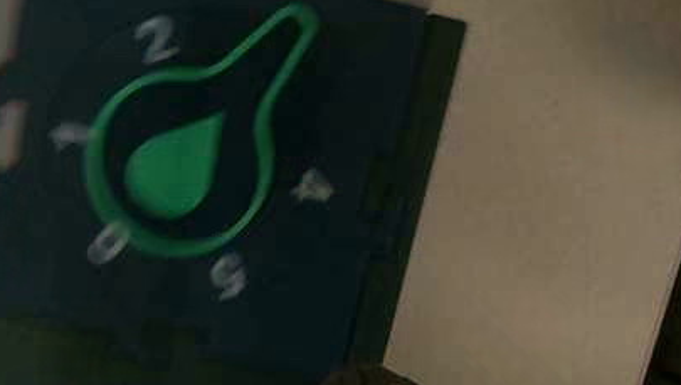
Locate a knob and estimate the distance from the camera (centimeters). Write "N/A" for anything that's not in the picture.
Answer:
[185, 162], 16.3 cm
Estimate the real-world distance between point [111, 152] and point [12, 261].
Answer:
4.7 cm
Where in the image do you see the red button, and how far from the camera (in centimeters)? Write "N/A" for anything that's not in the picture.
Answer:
N/A
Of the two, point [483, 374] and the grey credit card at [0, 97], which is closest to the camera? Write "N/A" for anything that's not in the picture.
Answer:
N/A
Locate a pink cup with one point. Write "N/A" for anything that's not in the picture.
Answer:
N/A
